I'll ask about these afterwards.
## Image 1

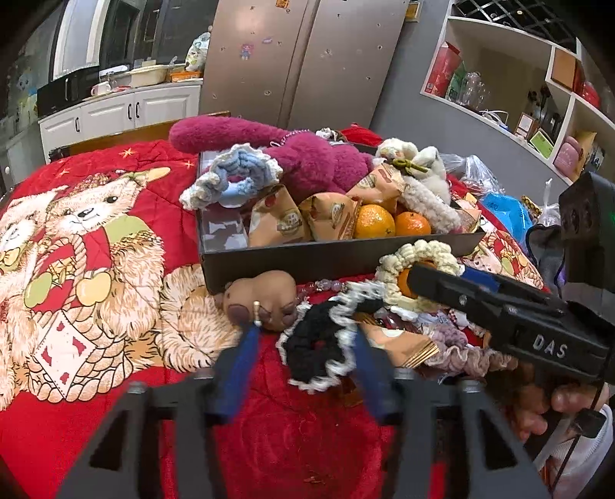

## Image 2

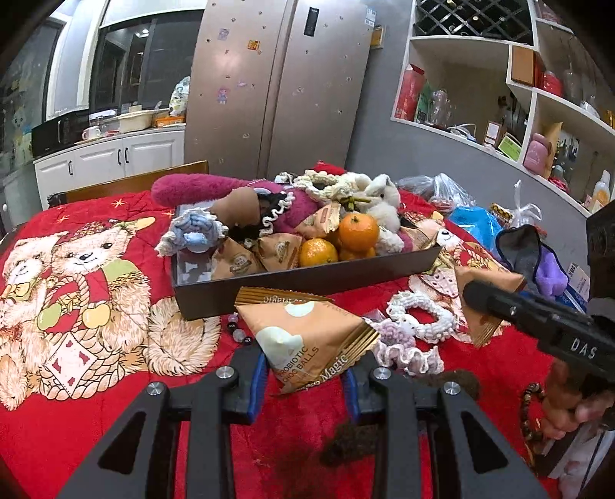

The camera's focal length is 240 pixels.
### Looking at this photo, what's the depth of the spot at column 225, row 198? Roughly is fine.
18cm.

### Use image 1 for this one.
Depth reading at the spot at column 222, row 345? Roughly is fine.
12cm.

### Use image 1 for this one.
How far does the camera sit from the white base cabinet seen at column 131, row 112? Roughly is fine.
94cm.

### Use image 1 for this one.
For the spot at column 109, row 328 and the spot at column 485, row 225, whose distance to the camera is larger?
The spot at column 485, row 225.

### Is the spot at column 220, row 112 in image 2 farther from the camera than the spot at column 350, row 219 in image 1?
Yes.

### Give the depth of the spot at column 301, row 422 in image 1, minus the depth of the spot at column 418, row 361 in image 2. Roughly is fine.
-2cm.

